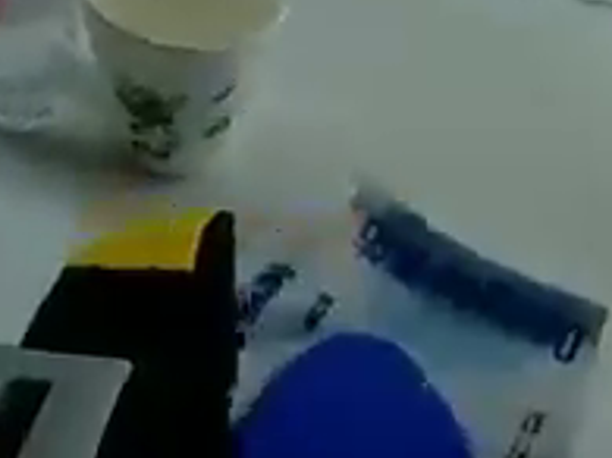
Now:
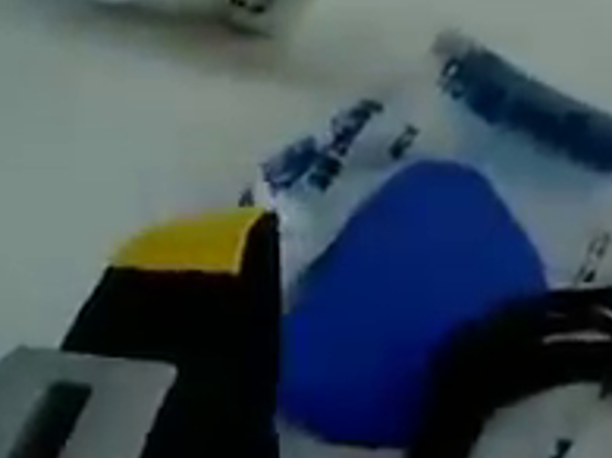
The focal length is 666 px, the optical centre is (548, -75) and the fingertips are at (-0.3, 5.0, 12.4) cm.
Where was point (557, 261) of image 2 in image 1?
[486, 443]
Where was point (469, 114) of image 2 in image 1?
[388, 282]
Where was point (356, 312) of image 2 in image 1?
out of view
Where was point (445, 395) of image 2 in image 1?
out of view
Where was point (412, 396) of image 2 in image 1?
out of view
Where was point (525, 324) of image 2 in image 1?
out of view
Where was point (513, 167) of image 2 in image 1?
[438, 339]
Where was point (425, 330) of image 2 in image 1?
out of view
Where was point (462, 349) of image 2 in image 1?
out of view
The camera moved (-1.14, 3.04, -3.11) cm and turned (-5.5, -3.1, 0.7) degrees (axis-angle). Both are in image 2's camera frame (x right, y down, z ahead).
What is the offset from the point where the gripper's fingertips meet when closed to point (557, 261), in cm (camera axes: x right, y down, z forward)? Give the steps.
Match in image 1: (486, 443)
Lens distortion: too large to triangulate
Depth by eye ≈ 21.4 cm
Right of the camera ≈ 0.3 cm
Down from the camera ≈ 11.9 cm
From the fingertips = (right, down, depth) − fingertips = (0.3, 11.9, 21.4) − (-0.3, 5.0, 12.4) = (0.6, 6.9, 9.0) cm
Between the fingers? no
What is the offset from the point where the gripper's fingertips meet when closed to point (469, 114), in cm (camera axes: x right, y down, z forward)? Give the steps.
Match in image 1: (388, 282)
Lens distortion: too large to triangulate
Depth by eye ≈ 24.9 cm
Right of the camera ≈ -3.1 cm
Down from the camera ≈ 7.3 cm
From the fingertips = (right, down, depth) − fingertips = (-3.1, 7.3, 24.9) − (-0.3, 5.0, 12.4) = (-2.8, 2.3, 12.5) cm
Between the fingers? no
